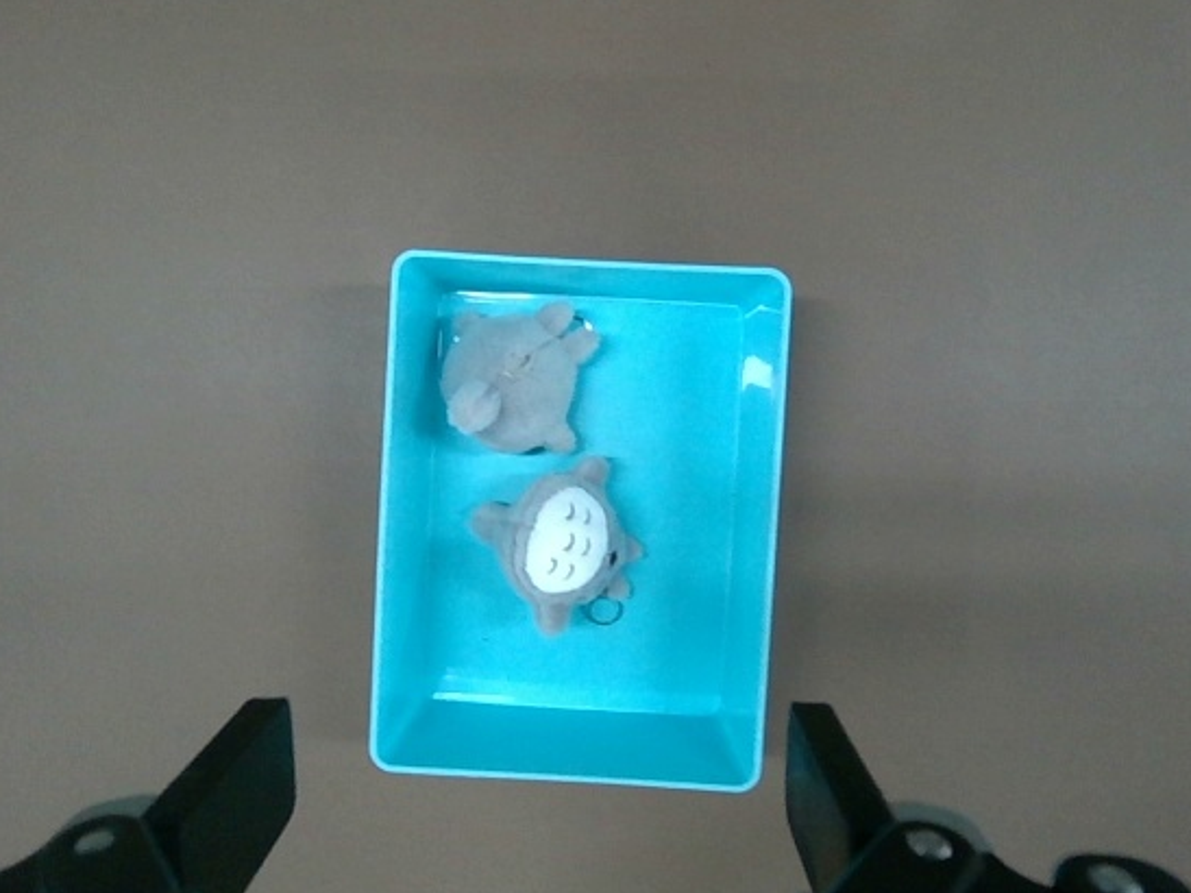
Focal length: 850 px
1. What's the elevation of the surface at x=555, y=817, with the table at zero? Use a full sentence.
The surface at x=555, y=817 is 0.0 cm above the table.
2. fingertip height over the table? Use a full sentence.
The fingertips are 44.4 cm off the table.
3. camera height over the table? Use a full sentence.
The camera is 60.7 cm above the table.
